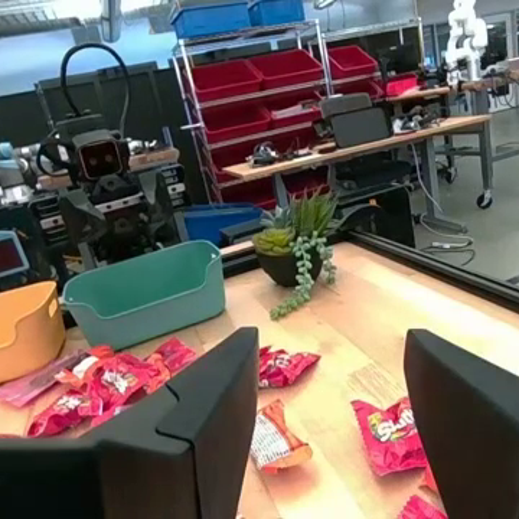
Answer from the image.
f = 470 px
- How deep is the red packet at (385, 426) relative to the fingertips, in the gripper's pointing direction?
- ~0.177 m
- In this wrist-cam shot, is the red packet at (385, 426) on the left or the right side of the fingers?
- Right
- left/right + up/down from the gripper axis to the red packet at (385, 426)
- Right by 0.058 m, then down by 0.172 m
